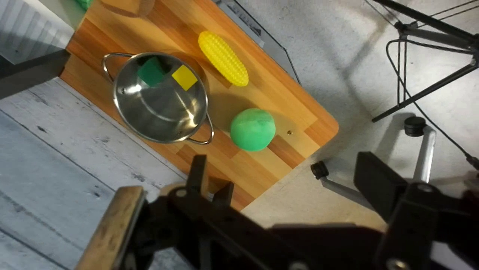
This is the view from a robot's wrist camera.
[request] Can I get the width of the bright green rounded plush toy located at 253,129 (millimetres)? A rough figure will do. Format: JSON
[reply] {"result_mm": 64}
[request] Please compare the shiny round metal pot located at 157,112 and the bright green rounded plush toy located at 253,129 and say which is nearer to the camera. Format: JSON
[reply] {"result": "bright green rounded plush toy"}
